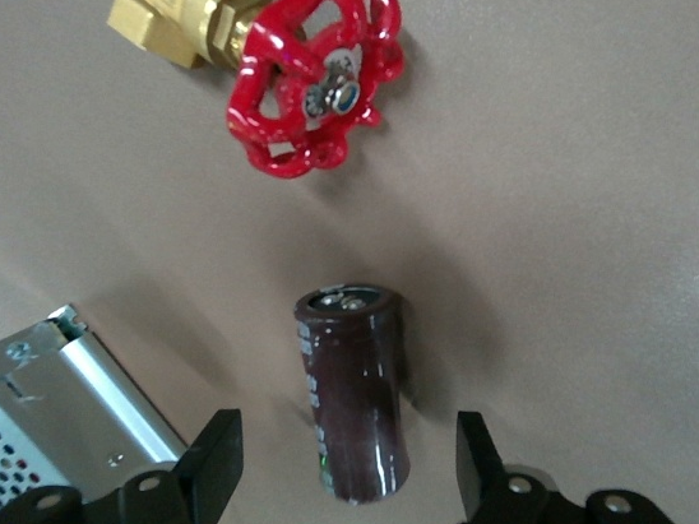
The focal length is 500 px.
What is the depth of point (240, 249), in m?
0.164
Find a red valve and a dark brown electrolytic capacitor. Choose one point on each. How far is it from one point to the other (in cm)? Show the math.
Red valve: pixel (318, 72), depth ~ 10.1 cm
Dark brown electrolytic capacitor: pixel (353, 390), depth ~ 13.9 cm
Difference in the image plane ~ 7.5 cm
Depth difference = 13.9 - 10.1 = 3.8 cm
Distance = sqrt(difference in the image plane**2 + depth difference**2) = sqrt(7.5**2 + 3.8**2) = 8.4 cm
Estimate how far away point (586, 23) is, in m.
0.127
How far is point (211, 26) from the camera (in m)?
0.119
